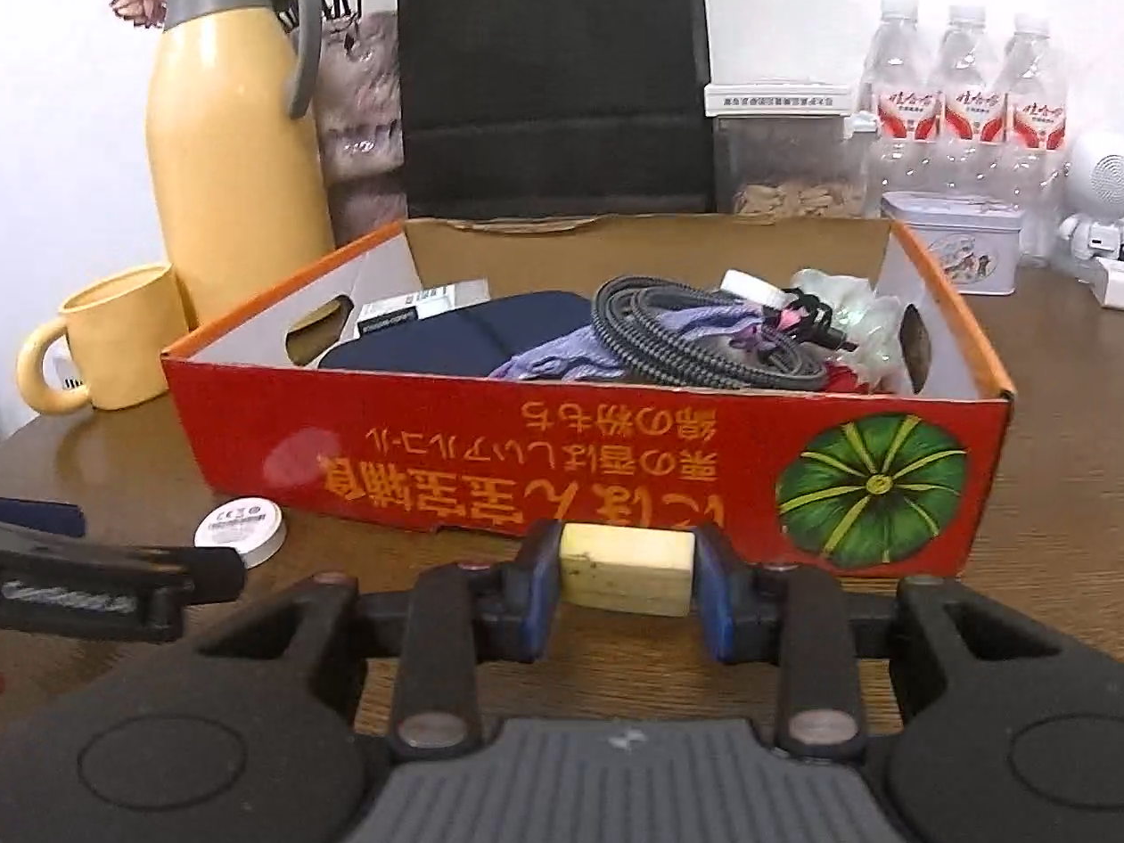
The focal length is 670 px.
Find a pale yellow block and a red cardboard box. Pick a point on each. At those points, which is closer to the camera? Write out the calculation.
Pale yellow block: at (615, 567), depth ≈ 12.5 cm
Red cardboard box: at (848, 483), depth ≈ 18.8 cm
Comparison: 12.5 < 18.8
Closer: pale yellow block
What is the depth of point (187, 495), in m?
0.26
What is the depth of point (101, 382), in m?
0.34
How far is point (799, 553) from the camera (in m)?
0.20
